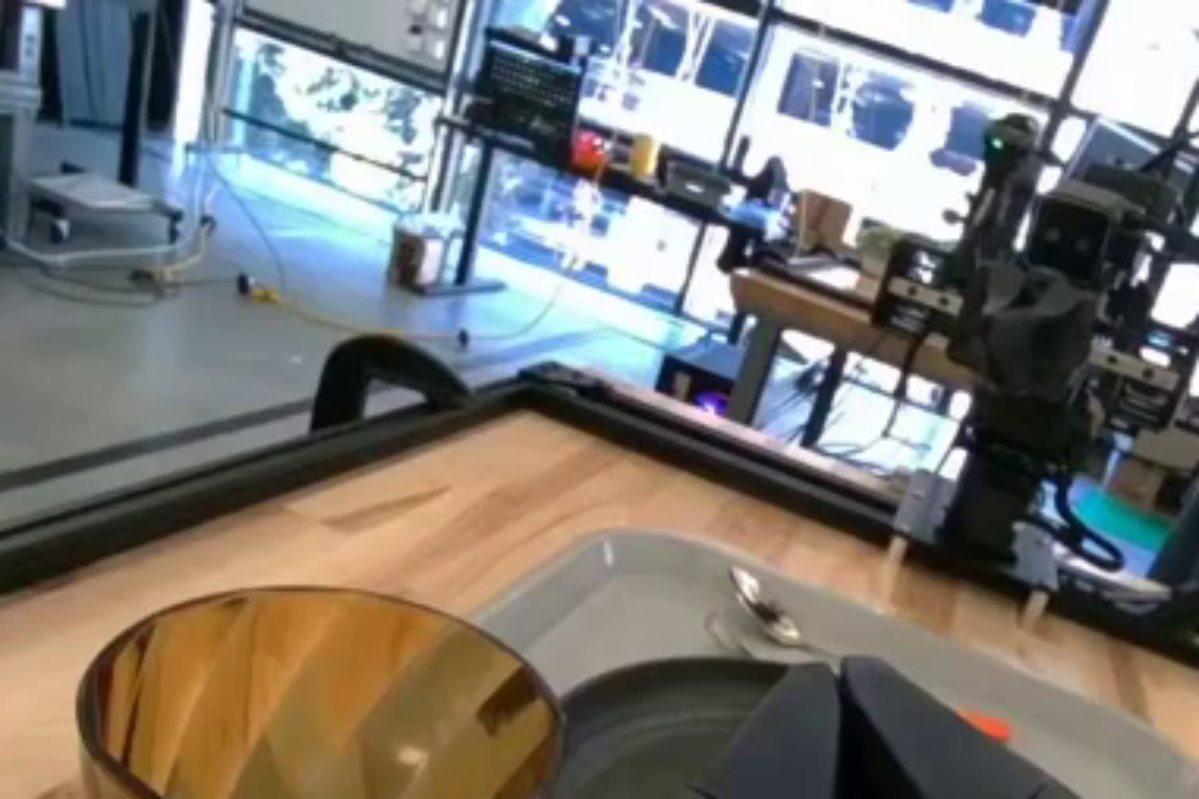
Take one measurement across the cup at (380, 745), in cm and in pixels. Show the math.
Physical size ≈ 8.8 cm
Edges: (83, 754), (562, 741)
Apparent size = √((562 - 83)² + (754 - 741)²) = 479 px
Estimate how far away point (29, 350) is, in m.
2.721
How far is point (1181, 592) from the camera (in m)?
0.733
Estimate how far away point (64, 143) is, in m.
3.751
